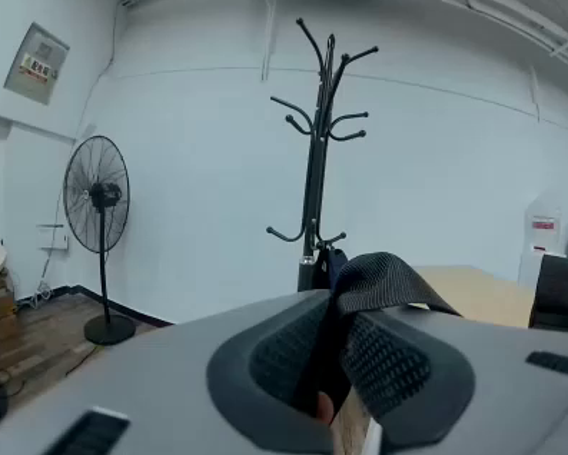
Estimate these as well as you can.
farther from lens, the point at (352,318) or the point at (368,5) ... The point at (368,5).
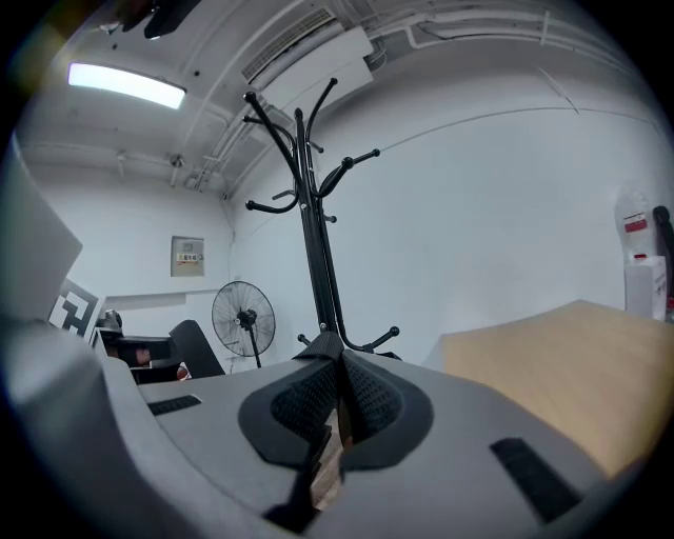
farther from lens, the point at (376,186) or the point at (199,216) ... The point at (199,216).
